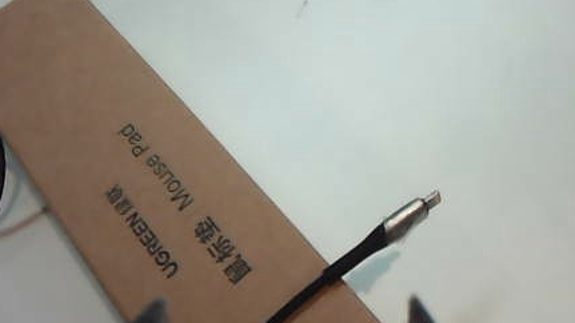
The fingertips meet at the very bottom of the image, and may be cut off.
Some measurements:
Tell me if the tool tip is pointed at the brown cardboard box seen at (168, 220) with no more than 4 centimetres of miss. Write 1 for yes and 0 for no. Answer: 0
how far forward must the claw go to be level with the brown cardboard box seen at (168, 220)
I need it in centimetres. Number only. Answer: 11.3
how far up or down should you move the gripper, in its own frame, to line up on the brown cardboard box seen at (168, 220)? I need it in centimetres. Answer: 8.2 down
